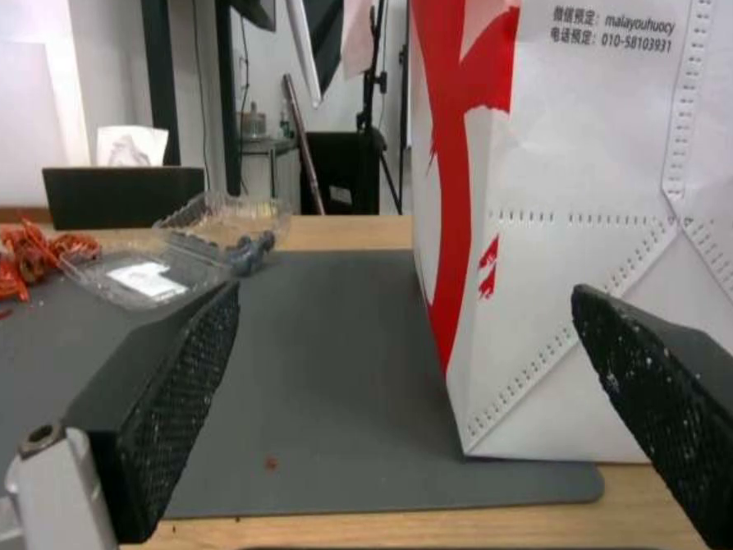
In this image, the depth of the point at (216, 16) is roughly 50.1 inches.
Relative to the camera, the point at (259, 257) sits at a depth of 18.9 inches.
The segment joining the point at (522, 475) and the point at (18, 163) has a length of 36.3 inches.
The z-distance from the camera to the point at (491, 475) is 7.5 inches.
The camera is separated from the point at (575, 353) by 7.1 inches.
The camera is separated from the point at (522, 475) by 7.4 inches.
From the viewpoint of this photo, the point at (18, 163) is 28.8 inches away.
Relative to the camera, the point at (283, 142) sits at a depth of 84.2 inches.
